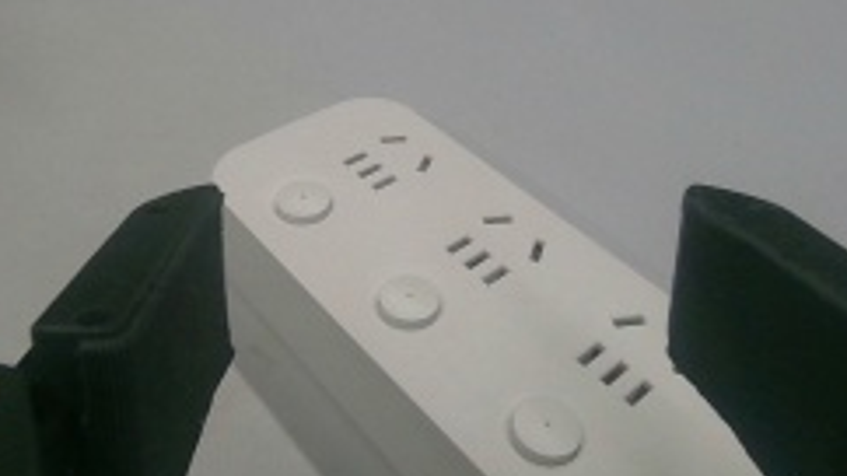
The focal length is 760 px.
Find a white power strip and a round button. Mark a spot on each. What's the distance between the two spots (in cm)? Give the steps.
White power strip: at (540, 470), depth ≈ 14.7 cm
Round button: at (544, 425), depth ≈ 15.2 cm
Offset in the image plane ≈ 0.7 cm
Depth offset = 15.2 − 14.7 = 0.5 cm
Straight-line distance = √(offset in the image plane² + depth offset²) = √(0.7² + 0.5²) = 0.9 cm
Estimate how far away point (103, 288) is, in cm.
7.6
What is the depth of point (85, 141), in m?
0.263
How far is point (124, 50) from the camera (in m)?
0.307
